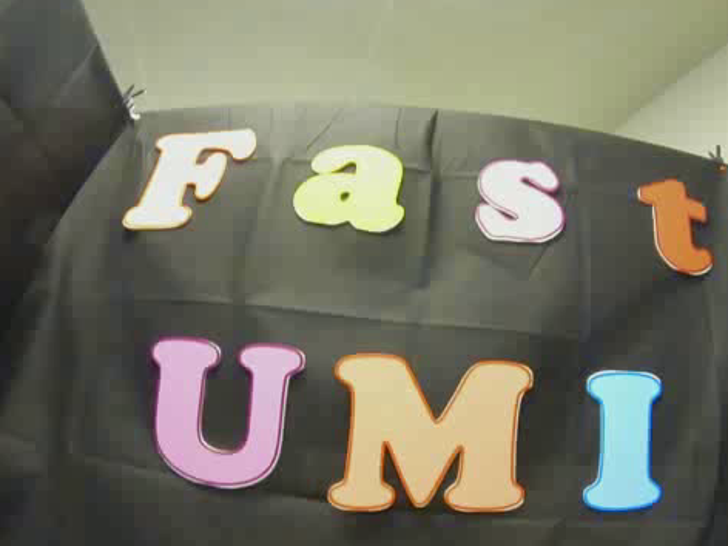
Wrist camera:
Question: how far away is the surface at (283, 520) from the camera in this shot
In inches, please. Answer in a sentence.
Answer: The surface at (283, 520) has a depth from the camera of 27.2 in.

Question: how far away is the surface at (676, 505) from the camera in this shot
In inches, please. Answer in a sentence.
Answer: The surface at (676, 505) has a depth from the camera of 25.0 in.

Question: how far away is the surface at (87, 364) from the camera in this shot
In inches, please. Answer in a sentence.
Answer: The surface at (87, 364) has a depth from the camera of 33.5 in.

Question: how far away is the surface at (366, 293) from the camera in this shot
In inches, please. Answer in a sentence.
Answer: The surface at (366, 293) has a depth from the camera of 34.8 in.

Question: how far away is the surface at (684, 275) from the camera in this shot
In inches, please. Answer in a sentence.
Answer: The surface at (684, 275) has a depth from the camera of 32.9 in.

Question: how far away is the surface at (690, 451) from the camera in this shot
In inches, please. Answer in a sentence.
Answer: The surface at (690, 451) has a depth from the camera of 26.5 in.

